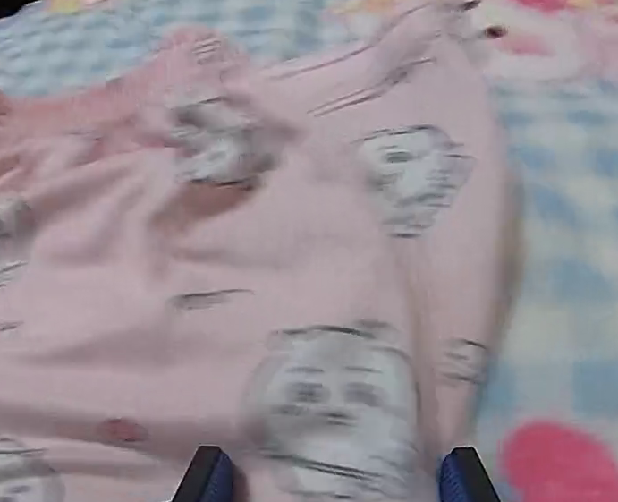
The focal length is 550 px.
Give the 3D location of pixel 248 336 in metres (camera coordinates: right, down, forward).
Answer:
(-0.014, 0.020, 0.127)

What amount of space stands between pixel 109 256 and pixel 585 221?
13.6 cm

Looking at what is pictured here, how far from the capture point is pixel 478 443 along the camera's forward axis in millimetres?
108

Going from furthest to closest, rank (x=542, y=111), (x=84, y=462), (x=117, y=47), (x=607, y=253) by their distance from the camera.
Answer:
(x=117, y=47)
(x=542, y=111)
(x=607, y=253)
(x=84, y=462)

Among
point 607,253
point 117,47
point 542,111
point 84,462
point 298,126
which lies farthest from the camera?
point 117,47

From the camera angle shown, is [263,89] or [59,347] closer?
[59,347]

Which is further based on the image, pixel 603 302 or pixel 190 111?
pixel 190 111

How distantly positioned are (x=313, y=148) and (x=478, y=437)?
9.1cm

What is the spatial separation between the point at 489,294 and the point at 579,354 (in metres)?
0.026

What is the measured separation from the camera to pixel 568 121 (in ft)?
0.603

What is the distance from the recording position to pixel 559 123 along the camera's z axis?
183mm

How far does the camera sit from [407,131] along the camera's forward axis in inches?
6.23

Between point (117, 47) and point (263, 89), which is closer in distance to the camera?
point (263, 89)

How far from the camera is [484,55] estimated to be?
238mm

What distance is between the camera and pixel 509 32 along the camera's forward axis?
257 millimetres

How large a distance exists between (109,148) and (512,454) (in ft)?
0.496

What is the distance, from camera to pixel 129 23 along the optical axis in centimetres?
31.5

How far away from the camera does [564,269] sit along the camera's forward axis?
135mm

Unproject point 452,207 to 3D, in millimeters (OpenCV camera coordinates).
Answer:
(37, -12, 141)

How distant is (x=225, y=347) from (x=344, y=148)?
2.66 inches

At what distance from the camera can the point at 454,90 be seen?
0.163m

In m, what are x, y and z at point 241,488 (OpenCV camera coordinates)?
(-0.015, 0.049, 0.107)

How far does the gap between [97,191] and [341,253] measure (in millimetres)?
81
